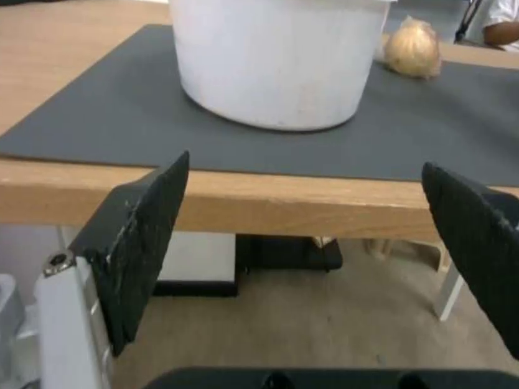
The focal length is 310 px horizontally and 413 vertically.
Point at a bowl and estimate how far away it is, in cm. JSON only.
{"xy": [275, 46], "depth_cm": 23.8}
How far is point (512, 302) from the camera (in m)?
0.082
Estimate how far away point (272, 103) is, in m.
0.263
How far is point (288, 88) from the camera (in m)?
0.259
